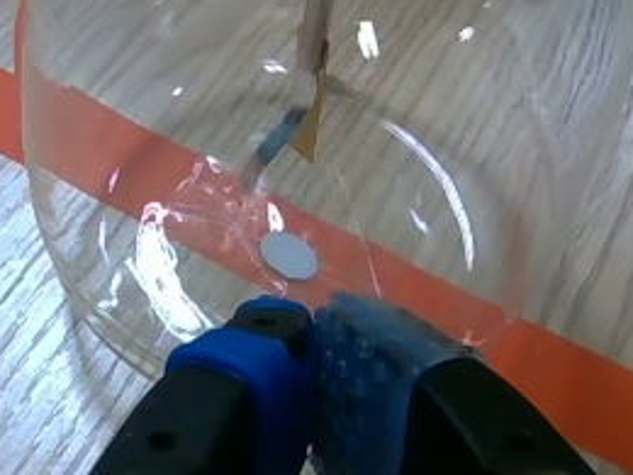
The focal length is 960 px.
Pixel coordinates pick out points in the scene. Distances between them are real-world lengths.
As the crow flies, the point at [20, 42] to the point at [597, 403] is 0.145 m.
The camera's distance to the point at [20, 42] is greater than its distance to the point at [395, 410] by 0.113 m.
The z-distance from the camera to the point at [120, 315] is 0.174 m.
